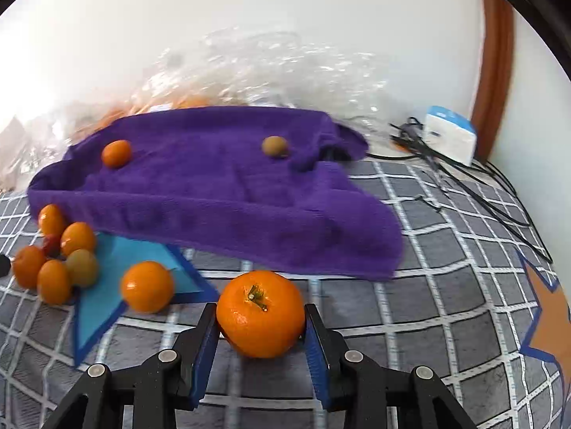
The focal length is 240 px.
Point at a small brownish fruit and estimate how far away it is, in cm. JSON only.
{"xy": [274, 146], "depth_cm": 22.7}
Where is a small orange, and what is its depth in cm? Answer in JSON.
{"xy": [117, 152], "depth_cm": 23.8}
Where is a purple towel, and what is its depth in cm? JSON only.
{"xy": [216, 192], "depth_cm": 20.2}
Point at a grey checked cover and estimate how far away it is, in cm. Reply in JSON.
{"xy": [432, 279], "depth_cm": 13.6}
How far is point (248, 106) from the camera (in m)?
0.275
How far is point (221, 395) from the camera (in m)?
0.103
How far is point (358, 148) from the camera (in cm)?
25.0
